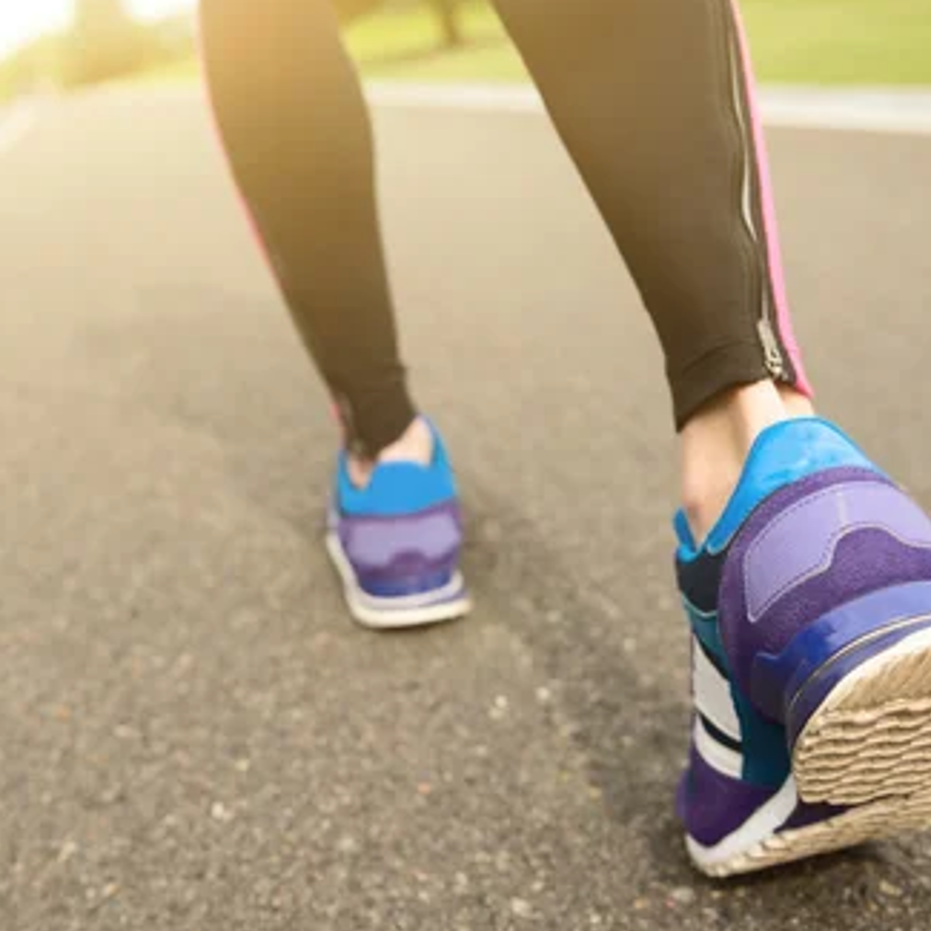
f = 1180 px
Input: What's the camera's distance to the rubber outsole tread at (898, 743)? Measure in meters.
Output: The rubber outsole tread at (898, 743) sits about 0.387 meters away.
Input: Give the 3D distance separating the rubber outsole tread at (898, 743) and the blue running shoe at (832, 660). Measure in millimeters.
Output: About 38 millimeters apart.
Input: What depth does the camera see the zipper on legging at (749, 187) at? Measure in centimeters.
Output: That's 46.5 centimeters.
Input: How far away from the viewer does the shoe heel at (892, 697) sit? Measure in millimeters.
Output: Close to 374 millimeters.
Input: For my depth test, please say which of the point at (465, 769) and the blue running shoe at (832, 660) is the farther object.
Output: The point at (465, 769) is deeper.
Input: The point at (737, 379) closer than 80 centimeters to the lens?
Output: Yep
